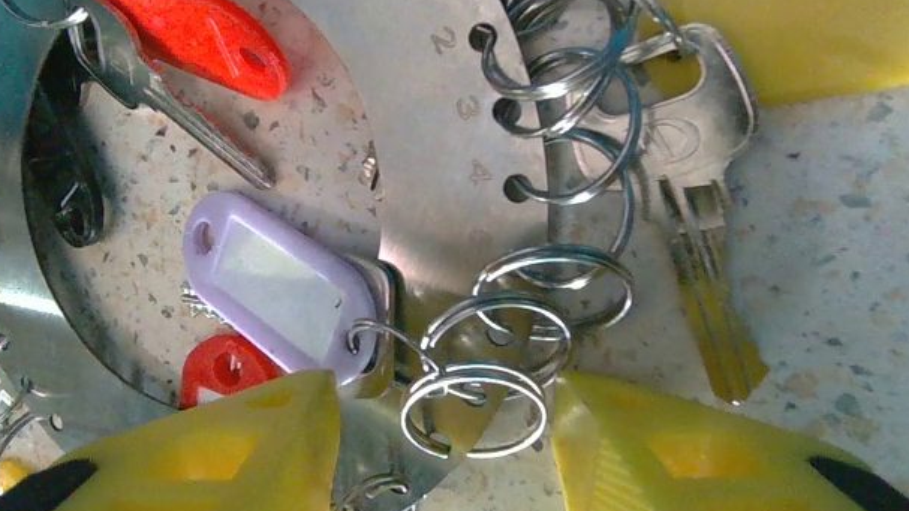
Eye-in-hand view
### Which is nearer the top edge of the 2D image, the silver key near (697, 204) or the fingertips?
The silver key near (697, 204).

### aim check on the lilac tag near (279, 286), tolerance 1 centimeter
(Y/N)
N.

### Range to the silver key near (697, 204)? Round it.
8 centimeters.

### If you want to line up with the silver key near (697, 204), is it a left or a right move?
Right.

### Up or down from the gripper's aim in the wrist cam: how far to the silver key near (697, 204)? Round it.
Up 3 centimeters.

